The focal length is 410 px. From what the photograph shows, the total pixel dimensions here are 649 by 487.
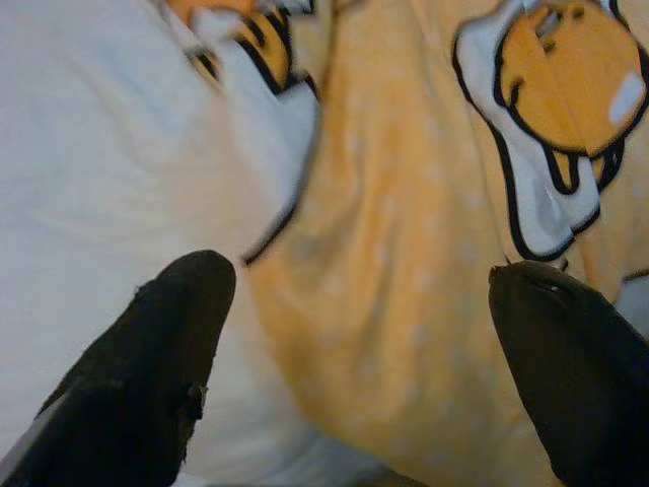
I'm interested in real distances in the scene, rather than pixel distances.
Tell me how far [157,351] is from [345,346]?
0.479 feet

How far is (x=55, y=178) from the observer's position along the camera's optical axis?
0.905ft

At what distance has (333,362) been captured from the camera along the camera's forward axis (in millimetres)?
201

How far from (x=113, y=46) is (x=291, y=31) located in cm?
19.8

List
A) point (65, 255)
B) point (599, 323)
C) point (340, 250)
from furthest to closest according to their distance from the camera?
point (65, 255), point (340, 250), point (599, 323)

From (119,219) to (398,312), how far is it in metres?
0.181

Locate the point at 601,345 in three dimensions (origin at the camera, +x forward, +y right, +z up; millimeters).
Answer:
(65, 44, -16)

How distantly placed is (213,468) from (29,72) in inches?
13.28

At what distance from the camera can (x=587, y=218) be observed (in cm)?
24.5

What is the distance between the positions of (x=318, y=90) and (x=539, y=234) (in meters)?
0.155

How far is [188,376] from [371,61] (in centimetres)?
23.8

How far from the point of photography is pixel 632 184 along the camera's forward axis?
26.1 centimetres

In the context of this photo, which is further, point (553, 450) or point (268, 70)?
point (268, 70)

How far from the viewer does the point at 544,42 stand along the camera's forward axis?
0.288 m

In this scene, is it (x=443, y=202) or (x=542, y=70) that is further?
(x=542, y=70)

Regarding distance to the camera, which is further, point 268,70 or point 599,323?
point 268,70

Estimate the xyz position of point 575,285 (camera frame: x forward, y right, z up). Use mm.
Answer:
(78, 48, -8)

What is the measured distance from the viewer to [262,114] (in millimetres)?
218

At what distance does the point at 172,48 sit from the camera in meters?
0.338

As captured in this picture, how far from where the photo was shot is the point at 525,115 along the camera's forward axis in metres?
0.258

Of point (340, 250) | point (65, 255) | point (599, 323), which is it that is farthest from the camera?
point (65, 255)

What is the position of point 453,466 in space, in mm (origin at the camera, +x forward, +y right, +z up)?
(234, 73, -126)

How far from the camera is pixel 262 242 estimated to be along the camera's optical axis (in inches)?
7.87
